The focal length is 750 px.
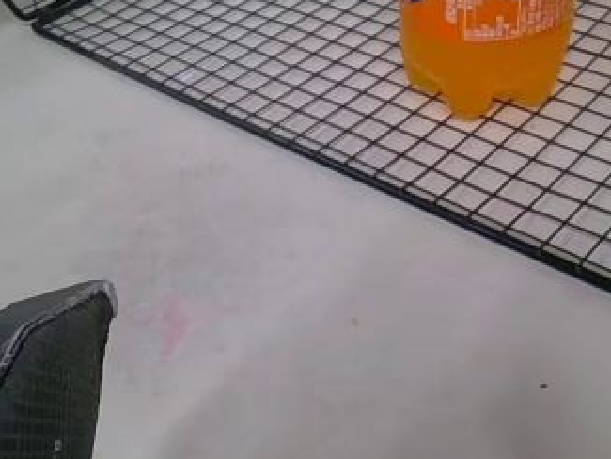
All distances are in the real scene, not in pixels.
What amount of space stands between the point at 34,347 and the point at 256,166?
19.8 centimetres

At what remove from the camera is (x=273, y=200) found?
0.253m

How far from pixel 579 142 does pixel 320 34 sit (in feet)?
0.434

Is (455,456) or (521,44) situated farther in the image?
(521,44)

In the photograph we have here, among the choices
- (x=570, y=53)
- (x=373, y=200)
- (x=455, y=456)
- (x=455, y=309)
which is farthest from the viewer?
(x=570, y=53)

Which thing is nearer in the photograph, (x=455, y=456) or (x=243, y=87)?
(x=455, y=456)

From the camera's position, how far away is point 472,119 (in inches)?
10.89

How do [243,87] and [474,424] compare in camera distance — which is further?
[243,87]

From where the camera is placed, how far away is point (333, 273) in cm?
22.4

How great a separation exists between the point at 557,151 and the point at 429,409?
11.7cm

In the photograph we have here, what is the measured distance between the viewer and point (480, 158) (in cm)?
25.8

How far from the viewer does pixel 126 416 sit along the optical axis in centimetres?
19.2

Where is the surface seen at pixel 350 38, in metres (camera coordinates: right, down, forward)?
(0.020, -0.085, 0.334)

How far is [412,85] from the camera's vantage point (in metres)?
0.292

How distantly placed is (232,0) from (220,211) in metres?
0.162

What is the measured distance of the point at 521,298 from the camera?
0.681 ft

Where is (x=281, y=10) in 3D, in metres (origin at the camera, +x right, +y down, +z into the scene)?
(-0.012, -0.105, 0.360)

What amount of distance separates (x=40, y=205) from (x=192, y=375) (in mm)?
104

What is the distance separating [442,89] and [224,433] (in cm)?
15.4

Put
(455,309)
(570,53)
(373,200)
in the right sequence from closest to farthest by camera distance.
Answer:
(455,309) < (373,200) < (570,53)

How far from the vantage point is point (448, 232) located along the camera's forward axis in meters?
0.232

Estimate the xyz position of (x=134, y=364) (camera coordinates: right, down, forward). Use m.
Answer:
(-0.048, 0.038, 0.206)

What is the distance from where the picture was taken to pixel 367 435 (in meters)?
0.180
